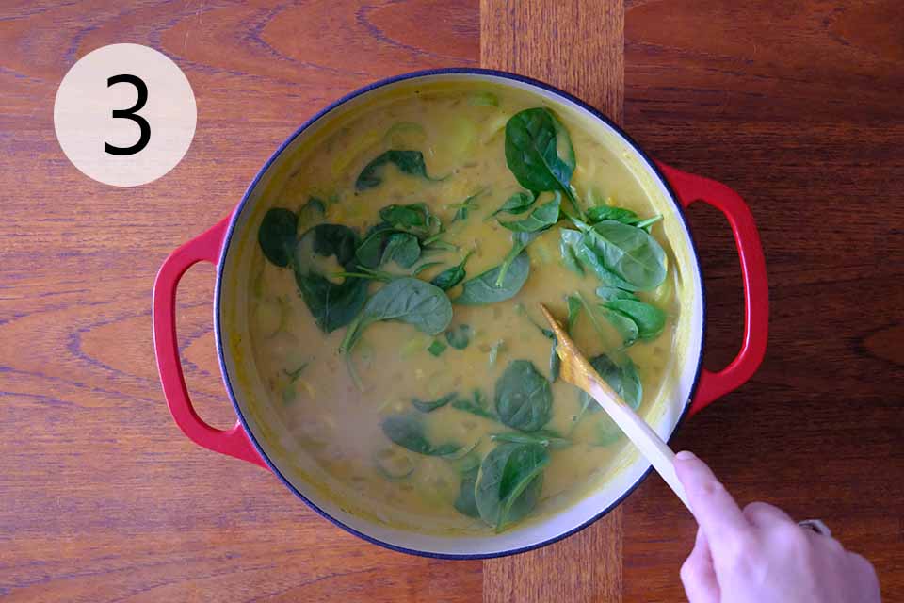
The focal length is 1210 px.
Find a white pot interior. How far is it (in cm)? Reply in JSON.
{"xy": [316, 480], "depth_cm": 72.3}
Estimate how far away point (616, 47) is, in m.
0.715
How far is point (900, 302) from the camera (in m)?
0.723
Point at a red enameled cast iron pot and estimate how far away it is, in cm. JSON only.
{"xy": [540, 530], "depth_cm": 71.1}
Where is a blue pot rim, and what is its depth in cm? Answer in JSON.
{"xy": [278, 154], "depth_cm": 63.9}
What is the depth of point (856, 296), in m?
0.723
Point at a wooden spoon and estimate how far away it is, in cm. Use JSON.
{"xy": [615, 408], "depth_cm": 65.4}
